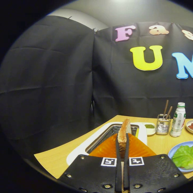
Compute the depth of the white bottle @ (x=178, y=119) in camera coordinates. Measure in inches. Number only. -> 10.1
From the camera's point of view, is the surface at (x=58, y=118) more than 10 inches away? (Y/N) -> Y
Estimate the camera's range to the white toaster @ (x=103, y=135). Measure in inches. Number only. -> 7.9
what is distance of the surface at (x=113, y=85) to the camera
Measure in inches. Number only. -> 33.7
Which one's further back, the surface at (x=131, y=56) or the surface at (x=169, y=103)? -> surface at (x=131, y=56)
depth of the surface at (x=180, y=94)
Measure in inches. Number only. -> 18.9
